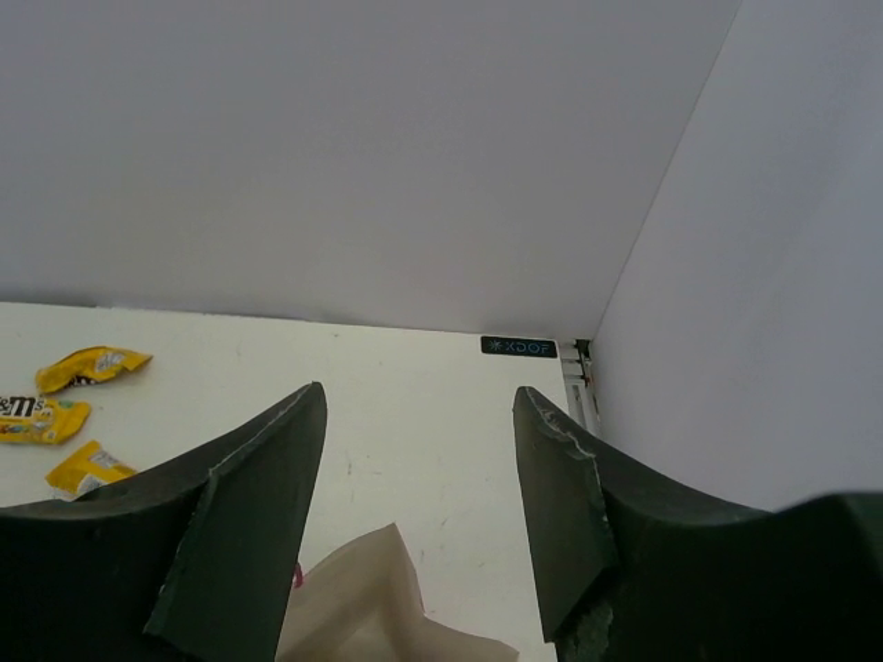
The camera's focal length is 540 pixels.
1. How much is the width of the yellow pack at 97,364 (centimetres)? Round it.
5
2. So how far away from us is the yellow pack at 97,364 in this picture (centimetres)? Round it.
67
